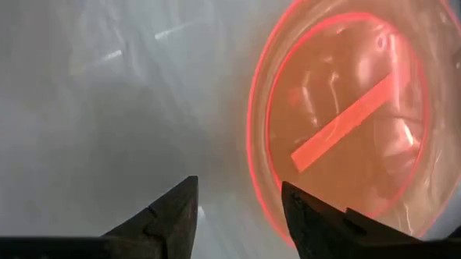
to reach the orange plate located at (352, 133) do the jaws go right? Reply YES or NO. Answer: YES.
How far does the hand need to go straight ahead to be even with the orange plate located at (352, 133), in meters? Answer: 0.049 m.
